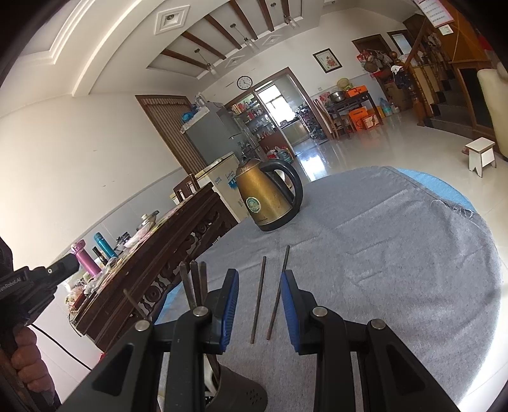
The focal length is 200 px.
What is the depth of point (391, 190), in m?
0.395
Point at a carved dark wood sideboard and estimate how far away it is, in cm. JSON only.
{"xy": [202, 218], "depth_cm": 92.8}
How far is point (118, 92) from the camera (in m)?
1.715
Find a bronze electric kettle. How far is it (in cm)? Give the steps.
Position in the image: (272, 205)
Edge pixels: (256, 159), (287, 221)
Size in the image = sqrt((287 - 256)^2 + (221 - 159)^2) = 69 px
Physical size ≈ 21.0 cm
Distance = focal length * physical size / size in the image = 200 * 21.0 / 69 = 60.9 cm
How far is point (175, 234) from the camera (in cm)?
74.6
